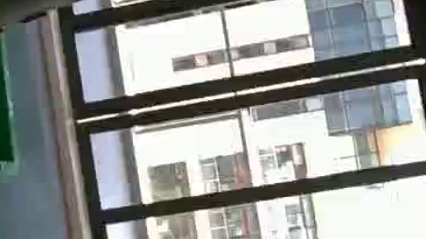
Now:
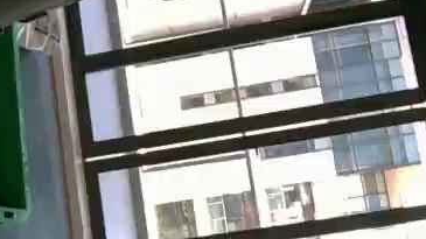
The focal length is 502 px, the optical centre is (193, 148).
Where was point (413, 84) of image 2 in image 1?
[406, 42]
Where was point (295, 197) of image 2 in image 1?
[287, 157]
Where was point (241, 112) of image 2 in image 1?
[232, 72]
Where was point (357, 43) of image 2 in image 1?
[350, 2]
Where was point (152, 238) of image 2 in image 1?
[145, 199]
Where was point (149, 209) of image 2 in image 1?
[143, 171]
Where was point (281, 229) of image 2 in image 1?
[273, 188]
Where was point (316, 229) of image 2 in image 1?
[308, 188]
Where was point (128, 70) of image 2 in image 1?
[119, 31]
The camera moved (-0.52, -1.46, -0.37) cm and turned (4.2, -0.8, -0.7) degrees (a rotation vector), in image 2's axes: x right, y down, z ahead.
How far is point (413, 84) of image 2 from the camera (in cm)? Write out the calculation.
In image 1: (406, 42)
Lens distortion: small
With the camera's turn undone = (406, 42) rotated by (-4.2, 0.8, 0.7) degrees = (413, 82)
Parallax in y = 82 - 84 = -2 px, too small to triangulate
Depth ≈ 291.3 cm
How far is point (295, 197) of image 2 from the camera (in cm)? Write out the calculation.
In image 1: (287, 157)
Lens distortion: small
With the camera's turn undone = (287, 157) rotated by (-4.2, 0.8, 0.7) degrees = (294, 195)
Parallax in y = 195 - 197 = -2 px, too small to triangulate
Depth ≈ 297.0 cm
